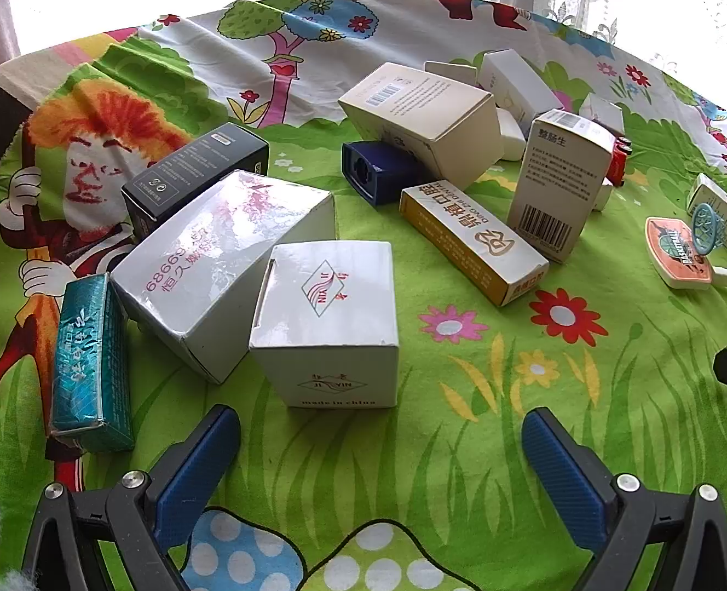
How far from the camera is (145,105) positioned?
173mm

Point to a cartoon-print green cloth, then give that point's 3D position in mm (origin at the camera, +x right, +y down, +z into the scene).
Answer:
(469,451), at (36, 53, 102)

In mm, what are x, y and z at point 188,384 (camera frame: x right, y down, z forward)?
(-73, 36, 123)

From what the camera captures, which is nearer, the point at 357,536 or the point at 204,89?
the point at 357,536

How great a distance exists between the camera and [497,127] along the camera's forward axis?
17.2 centimetres

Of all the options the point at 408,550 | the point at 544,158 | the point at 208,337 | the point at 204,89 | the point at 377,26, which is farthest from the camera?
the point at 377,26

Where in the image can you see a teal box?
(91, 363)

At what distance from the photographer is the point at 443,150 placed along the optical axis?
0.534 ft

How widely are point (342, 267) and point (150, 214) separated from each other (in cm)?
10.8

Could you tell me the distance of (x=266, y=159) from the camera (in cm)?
18.8

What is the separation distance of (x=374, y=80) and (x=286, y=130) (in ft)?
0.281

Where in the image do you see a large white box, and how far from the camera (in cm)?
[217, 259], 11.9 cm

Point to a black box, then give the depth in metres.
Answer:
[195,172], 0.155 metres

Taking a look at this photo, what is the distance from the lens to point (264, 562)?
0.079m

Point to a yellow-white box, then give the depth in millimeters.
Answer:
(471,237), 147 millimeters

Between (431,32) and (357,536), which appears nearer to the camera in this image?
(357,536)

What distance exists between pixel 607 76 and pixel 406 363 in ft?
1.426

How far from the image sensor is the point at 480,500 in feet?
0.296

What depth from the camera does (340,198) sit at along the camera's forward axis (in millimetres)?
199

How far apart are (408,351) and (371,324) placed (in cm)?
4.6

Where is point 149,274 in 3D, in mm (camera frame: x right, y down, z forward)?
(-86, -9, 116)

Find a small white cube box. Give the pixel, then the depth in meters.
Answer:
[331,315], 0.090 meters

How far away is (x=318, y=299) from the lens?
0.093 meters
